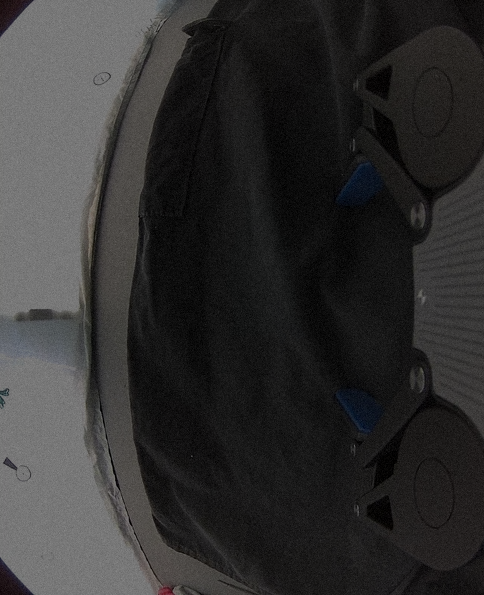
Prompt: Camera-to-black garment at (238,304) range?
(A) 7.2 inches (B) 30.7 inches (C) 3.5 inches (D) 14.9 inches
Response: (A) 7.2 inches

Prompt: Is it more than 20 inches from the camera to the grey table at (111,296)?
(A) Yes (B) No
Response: (B) No

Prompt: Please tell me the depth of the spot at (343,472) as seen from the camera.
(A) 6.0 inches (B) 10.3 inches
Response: (A) 6.0 inches

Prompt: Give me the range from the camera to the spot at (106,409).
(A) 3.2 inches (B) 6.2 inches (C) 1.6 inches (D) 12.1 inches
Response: (D) 12.1 inches

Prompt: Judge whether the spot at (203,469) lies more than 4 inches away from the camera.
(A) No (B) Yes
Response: (B) Yes

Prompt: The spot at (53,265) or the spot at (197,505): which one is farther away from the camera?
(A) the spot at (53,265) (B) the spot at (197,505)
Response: (A) the spot at (53,265)

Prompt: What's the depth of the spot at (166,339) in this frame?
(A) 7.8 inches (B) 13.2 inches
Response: (A) 7.8 inches

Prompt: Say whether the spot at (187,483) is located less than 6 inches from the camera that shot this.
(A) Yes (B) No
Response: (B) No

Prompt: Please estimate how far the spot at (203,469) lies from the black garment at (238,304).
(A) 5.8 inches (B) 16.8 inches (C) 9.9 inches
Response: (A) 5.8 inches

